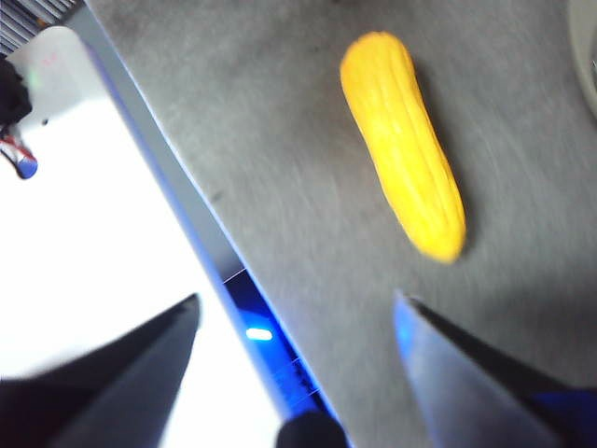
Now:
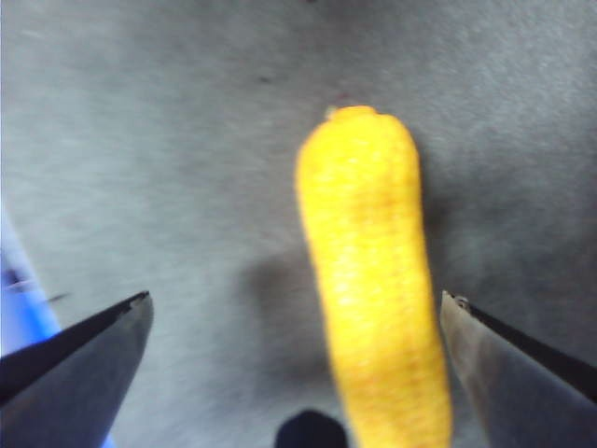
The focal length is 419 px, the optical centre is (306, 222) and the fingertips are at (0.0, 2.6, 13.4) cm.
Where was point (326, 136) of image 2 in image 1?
[352, 54]
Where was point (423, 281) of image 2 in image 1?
[429, 128]
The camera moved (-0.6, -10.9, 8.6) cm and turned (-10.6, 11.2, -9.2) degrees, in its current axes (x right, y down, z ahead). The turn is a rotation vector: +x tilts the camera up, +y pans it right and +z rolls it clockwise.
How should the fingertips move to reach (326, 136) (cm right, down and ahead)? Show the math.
In image 1: (352, 54)
Lens distortion: small
Without the rotation = (352, 54) rotated by (10.6, -11.2, 9.2) degrees = (306, -38)
Disparity in y = -38 − 136 = -174 px
Pixels from centre = -38 − 222 = -260 px
Depth = (focal length × move down − pixels from centre × move ahead) / disparity = (419 × (-10.9) − (-260) × 8.6) / (-174) = (-4567.1 − (-2236)) / (-174) = -2331.1 / (-174) = 13.4 cm
Right of the camera = (x − centre x) × depth / focal length = (326 − 306) × 13.4 / 419 = 0.6 cm
Down from the camera = (y − centre y) × depth / focal length = (136 − 222) × 13.4 / 419 = -2.8 cm
Offset = (right, down, depth) − fingertips = (0.6, -2.8, 13.4) − (0.0, 2.6, 13.4) = (0.6, -5.4, 0.0) cm
Between the fingers? no
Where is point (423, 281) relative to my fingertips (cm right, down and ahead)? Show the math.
In image 1: (429, 128)
Lens distortion: small
Without the rotation = (429, 128) rotated by (10.6, -11.2, 9.2) degrees = (368, 63)
Disparity in y = 63 − 281 = -218 px
Pixels from centre = 63 − 222 = -159 px
Depth = (focal length × move down − pixels from centre × move ahead) / disparity = (419 × (-10.9) − (-159) × 8.6) / (-218) = (-4567.1 − (-1367.4)) / (-218) = -3199.7 / (-218) = 14.7 cm
Right of the camera = (x − centre x) × depth / focal length = (423 − 306) × 14.7 / 419 = 4.1 cm
Down from the camera = (y − centre y) × depth / focal length = (281 − 222) × 14.7 / 419 = 2.1 cm
Offset = (right, down, depth) − fingertips = (4.1, 2.1, 14.7) − (0.0, 2.6, 13.4) = (4.1, -0.5, 1.3) cm
Between the fingers? maybe
